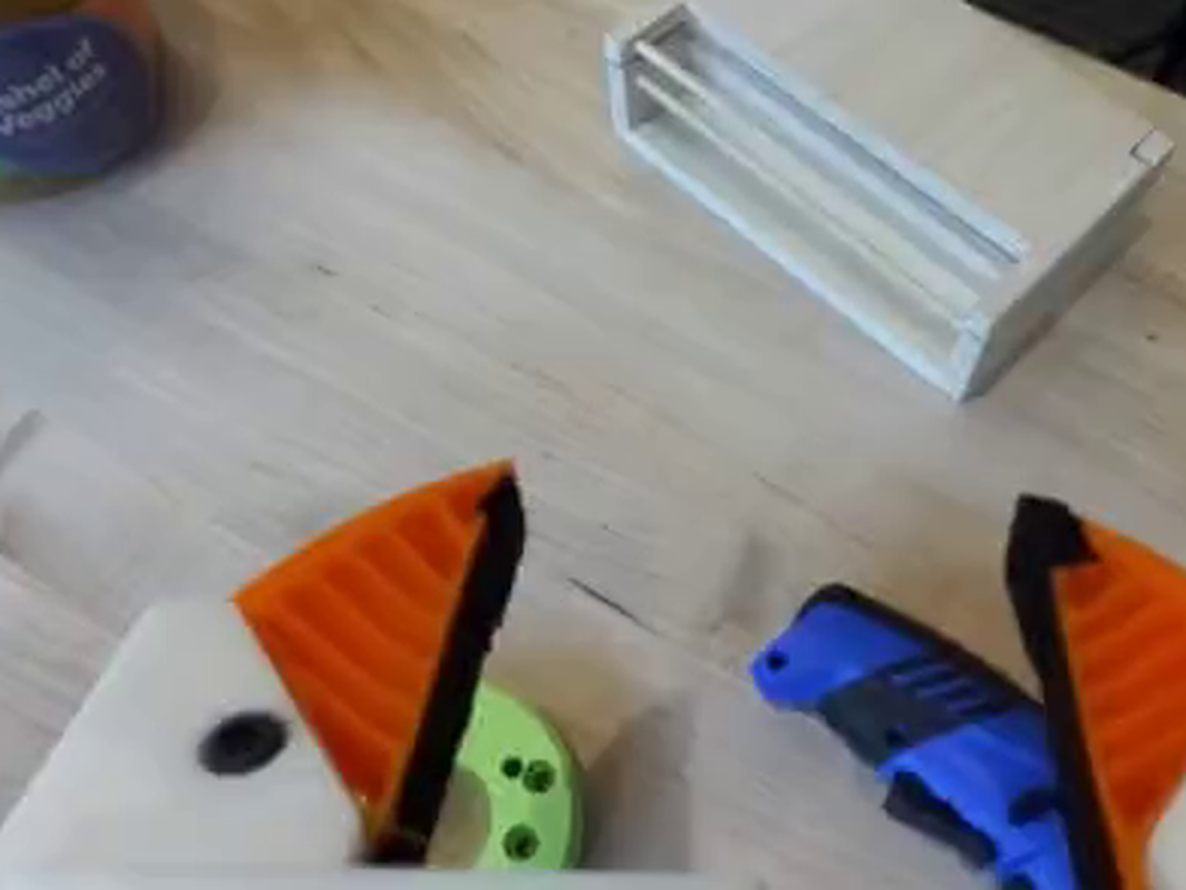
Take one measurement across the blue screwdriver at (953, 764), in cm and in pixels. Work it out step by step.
Actual size ≈ 5.2 cm
Edge pixels: (907, 826), (1013, 686)
Apparent size = sqrt((1013 - 907)^2 + (826 - 686)^2) = 176 px
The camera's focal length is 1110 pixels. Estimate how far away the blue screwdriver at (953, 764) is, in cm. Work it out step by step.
Depth = focal length * actual size / apparent size = 1110 * 5.2 / 176 = 32.8 cm
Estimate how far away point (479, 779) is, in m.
0.339
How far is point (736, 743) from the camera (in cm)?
35.2
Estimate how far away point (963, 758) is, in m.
0.315
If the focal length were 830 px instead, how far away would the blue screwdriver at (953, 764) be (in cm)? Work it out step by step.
Depth = focal length * actual size / apparent size = 830 * 5.2 / 176 = 24.5 cm
